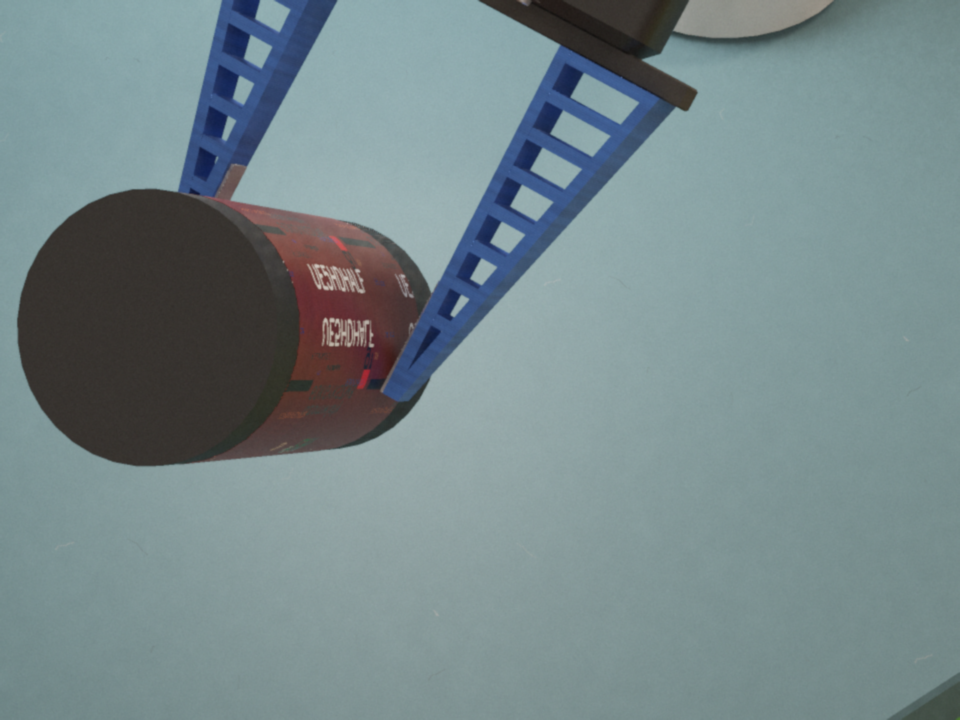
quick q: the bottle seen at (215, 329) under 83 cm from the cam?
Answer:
yes
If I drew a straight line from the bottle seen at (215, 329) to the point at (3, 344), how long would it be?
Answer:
approx. 47.2 cm
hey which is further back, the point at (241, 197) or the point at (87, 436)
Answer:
the point at (241, 197)
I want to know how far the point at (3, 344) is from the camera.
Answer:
approx. 103.4 cm
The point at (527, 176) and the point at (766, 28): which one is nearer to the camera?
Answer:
the point at (527, 176)
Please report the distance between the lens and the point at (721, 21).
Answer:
approx. 112.6 cm
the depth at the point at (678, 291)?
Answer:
approx. 104.5 cm
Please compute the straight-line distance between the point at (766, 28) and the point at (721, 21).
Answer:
approx. 2.0 cm
